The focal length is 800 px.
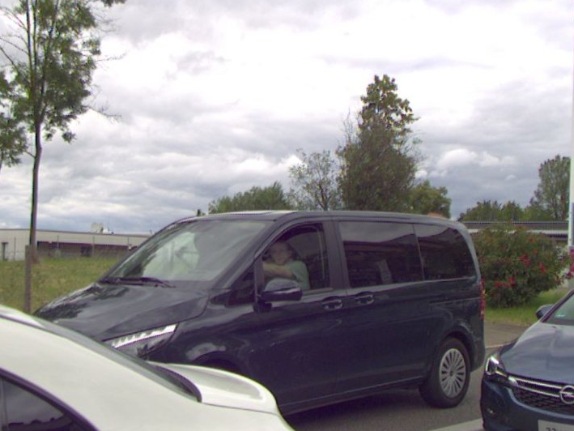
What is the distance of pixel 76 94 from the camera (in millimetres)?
30790

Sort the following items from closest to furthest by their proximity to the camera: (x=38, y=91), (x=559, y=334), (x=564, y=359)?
1. (x=564, y=359)
2. (x=559, y=334)
3. (x=38, y=91)

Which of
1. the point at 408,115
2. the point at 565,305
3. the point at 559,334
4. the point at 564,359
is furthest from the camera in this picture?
the point at 408,115

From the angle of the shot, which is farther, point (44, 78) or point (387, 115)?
point (387, 115)

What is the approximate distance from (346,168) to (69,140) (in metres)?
33.1

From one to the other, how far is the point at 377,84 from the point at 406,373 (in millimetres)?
60313

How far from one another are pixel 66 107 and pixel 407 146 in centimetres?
4114

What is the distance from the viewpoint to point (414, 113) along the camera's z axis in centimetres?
6930

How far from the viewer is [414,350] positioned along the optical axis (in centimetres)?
759

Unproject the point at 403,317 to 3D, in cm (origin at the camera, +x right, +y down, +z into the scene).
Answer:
(103, 89, 737)

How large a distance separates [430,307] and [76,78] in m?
25.6

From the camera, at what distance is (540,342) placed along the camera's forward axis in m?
5.89

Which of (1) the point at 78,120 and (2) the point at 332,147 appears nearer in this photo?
(1) the point at 78,120

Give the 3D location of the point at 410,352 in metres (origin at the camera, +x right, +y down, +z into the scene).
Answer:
(1.12, 1.21, 7.48)

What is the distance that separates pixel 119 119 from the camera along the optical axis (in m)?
33.9

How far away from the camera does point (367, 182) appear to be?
199 feet

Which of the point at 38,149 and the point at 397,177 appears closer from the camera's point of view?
the point at 38,149

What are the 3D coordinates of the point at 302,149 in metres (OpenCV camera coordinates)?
(1.04, -4.69, 60.49)

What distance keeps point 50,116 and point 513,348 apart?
2797cm

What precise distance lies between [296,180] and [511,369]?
55.8 metres

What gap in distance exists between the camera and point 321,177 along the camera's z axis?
6115cm

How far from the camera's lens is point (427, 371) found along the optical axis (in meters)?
7.78

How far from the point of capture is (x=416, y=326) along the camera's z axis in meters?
7.53
